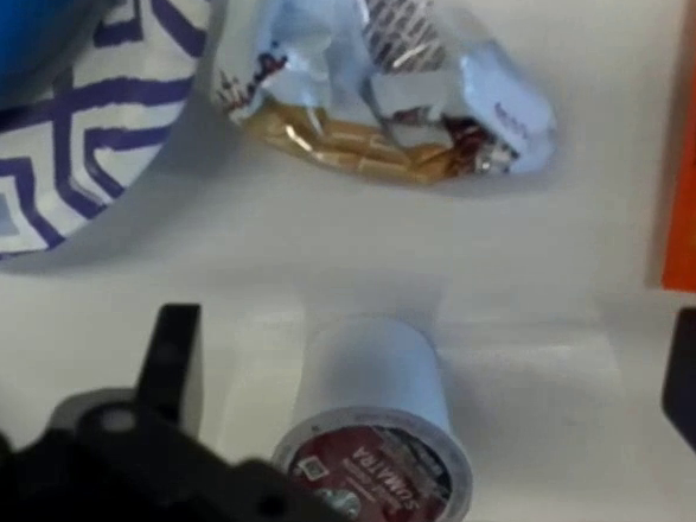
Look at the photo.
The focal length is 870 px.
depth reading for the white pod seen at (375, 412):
0.200 metres
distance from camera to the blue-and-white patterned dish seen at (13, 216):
0.185 metres
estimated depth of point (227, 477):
0.095 metres
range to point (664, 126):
0.208 metres
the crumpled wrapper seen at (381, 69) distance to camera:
0.184 metres
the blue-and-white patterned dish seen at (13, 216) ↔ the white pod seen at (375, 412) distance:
0.092 metres
